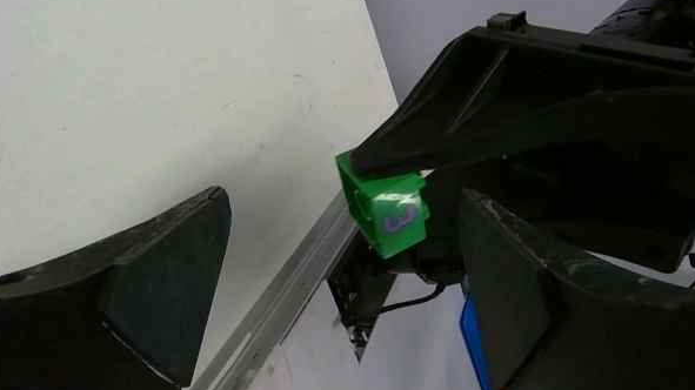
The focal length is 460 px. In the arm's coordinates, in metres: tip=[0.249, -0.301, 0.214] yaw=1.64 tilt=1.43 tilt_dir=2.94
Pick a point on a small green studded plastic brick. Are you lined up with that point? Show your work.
Small green studded plastic brick: pixel (389, 212)
Going straight down, the gripper lands at: (6, 244)
Offset right in the image ≈ 0.026 m
Offset up in the image ≈ 0.001 m
Image right, in the arm's axes = (cos(yaw), sin(yaw)) = (cos(1.64), sin(1.64)) = (-0.069, 0.998)
Image up, in the arm's axes = (-sin(yaw), cos(yaw)) = (-0.998, -0.069)
Move = offset right × image right + offset up × image up = 0.026 × (-0.069, 0.998) + 0.001 × (-0.998, -0.069) = (-0.003, 0.026) m
Target = tip + move = (0.249, -0.301) + (-0.003, 0.026) = (0.246, -0.275) m
Distance to move = √((-0.003)² + 0.026²) = 0.026 m
Lined up (within 0.02 m)? 0.026 ≥ 0.02, so no
